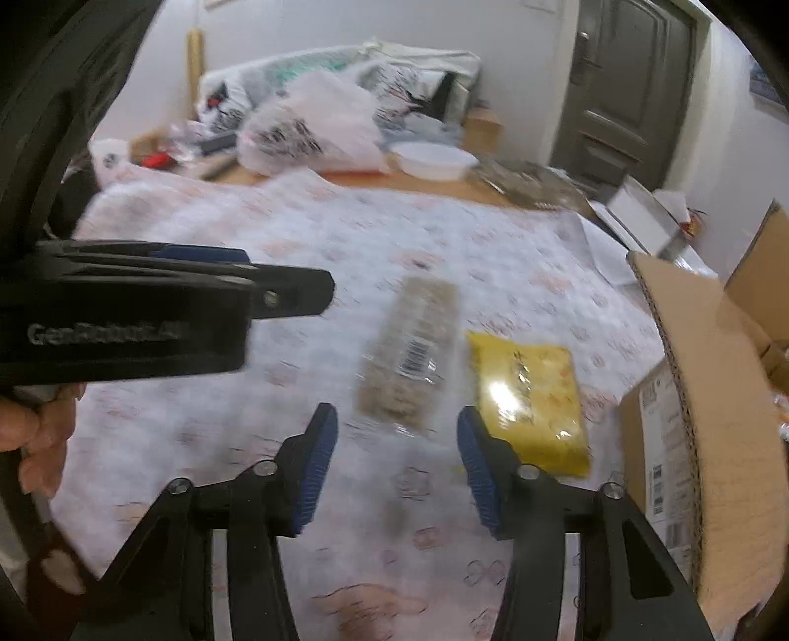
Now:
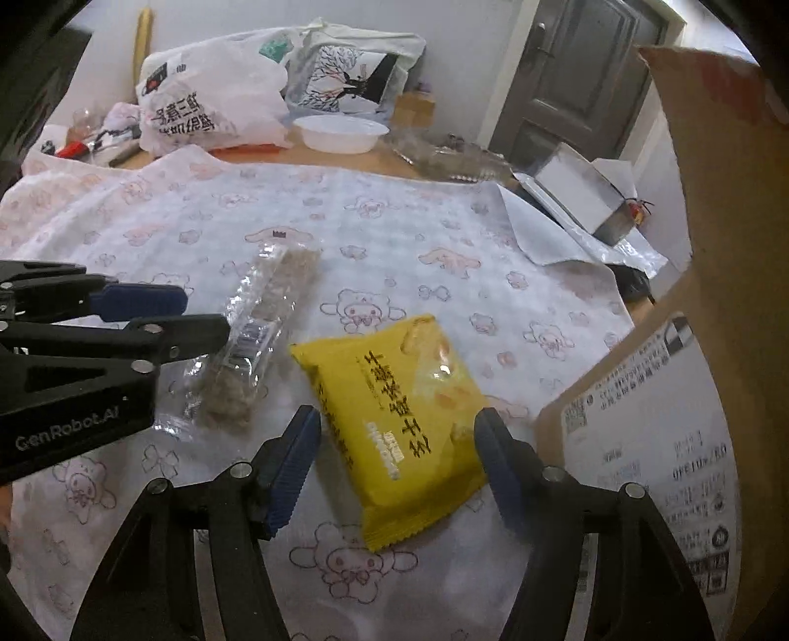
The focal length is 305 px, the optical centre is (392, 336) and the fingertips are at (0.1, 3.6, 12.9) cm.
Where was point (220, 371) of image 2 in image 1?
[392, 376]
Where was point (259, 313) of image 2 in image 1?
[420, 332]
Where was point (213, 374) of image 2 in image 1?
[385, 379]
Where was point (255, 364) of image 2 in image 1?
[424, 374]
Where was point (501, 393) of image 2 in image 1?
[596, 384]
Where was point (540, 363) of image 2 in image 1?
[620, 364]
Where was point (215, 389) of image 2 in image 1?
[387, 391]
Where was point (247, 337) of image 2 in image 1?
[413, 351]
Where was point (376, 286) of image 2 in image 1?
[503, 303]
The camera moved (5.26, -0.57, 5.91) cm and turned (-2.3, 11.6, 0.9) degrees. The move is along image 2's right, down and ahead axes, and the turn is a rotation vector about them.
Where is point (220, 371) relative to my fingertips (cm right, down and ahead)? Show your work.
In image 1: (392, 376)
Lens distortion: too large to triangulate
Depth by eye ≈ 12.4 cm
Right of the camera ≈ -7.9 cm
Down from the camera ≈ 1.6 cm
From the fingertips = (right, down, depth) - fingertips = (-7.9, 1.6, 12.4) - (0.1, 3.6, 12.9) = (-8.0, -2.0, -0.5) cm
Is that point where the fingertips would close? no
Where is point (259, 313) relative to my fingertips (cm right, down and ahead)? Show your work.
In image 1: (420, 332)
Lens distortion: too large to triangulate
Depth by eye ≈ 15.0 cm
Right of the camera ≈ -7.1 cm
Down from the camera ≈ -1.2 cm
From the fingertips = (right, down, depth) - fingertips = (-7.1, -1.2, 15.0) - (0.1, 3.6, 12.9) = (-7.2, -4.8, 2.1) cm
Is that point where the fingertips would close? no
